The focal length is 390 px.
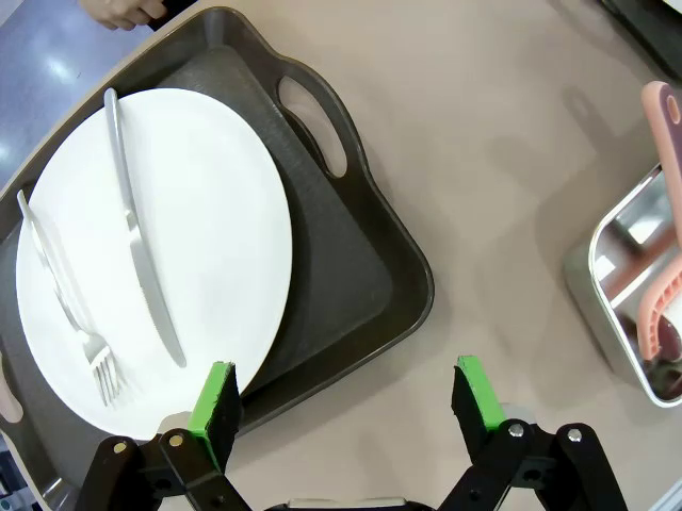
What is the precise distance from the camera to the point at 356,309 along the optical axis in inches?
9.25

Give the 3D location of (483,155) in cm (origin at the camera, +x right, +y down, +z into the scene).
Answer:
(9.6, -7.0, 24.0)

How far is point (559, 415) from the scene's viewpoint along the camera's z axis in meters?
0.215

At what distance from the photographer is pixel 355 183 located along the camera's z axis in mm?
229

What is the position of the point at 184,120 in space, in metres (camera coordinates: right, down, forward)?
(-0.109, -0.099, 0.247)

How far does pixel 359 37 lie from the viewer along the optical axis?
0.856ft

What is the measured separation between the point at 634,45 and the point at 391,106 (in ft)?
0.806

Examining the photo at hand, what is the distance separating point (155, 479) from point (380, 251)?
0.179 metres

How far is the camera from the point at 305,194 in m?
0.248

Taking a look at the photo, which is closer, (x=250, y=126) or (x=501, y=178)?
(x=501, y=178)

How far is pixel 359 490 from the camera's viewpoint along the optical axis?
22.6cm

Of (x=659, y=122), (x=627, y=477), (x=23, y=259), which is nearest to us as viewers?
(x=659, y=122)

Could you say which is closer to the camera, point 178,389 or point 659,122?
point 659,122

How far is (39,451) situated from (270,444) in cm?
24.5

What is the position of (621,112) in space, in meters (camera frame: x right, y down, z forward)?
(0.221, -0.117, 0.230)

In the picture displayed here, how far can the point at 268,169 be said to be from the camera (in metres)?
0.230

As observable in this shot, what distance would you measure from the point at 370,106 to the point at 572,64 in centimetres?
17.1

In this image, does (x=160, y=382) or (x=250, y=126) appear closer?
(x=160, y=382)

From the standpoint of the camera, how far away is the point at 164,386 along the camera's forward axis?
0.233 m

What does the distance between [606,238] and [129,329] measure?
0.339 m

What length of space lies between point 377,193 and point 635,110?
232mm

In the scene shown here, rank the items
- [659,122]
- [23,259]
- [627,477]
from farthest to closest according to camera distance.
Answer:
[23,259] > [627,477] > [659,122]

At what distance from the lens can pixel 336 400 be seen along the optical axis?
23.5 cm
